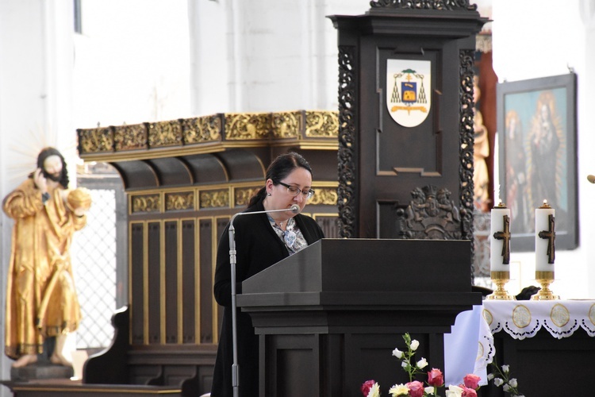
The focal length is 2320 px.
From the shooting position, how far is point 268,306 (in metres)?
7.90

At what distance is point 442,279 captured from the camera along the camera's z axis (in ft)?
25.2

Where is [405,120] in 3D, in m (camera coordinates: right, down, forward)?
(0.59, -0.43, 12.66)

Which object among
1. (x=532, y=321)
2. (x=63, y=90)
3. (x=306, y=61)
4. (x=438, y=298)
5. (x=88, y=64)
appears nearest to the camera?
(x=438, y=298)

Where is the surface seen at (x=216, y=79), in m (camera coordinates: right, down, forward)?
(-0.73, -1.07, 21.00)

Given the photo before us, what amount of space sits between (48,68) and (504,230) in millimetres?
13082

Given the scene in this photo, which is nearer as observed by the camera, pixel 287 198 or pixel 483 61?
pixel 287 198

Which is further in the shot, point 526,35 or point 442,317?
point 526,35

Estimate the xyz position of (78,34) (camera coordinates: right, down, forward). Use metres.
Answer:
(-2.84, -2.12, 30.00)

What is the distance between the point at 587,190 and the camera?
20.9 meters

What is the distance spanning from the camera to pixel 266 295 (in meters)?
7.84

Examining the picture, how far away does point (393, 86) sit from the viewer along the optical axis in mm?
12742

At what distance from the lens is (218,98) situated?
21.0 meters

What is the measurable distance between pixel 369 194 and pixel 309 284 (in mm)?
5103

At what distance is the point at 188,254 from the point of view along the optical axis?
63.7 feet

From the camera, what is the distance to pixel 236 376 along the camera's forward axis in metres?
8.22

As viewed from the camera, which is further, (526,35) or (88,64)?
(88,64)

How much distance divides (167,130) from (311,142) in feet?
5.58

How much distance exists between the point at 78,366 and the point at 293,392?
20.7 meters

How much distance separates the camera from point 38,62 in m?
24.0

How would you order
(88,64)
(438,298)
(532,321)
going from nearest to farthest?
1. (438,298)
2. (532,321)
3. (88,64)

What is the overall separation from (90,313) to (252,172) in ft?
34.9

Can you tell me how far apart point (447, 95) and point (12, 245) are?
10457mm
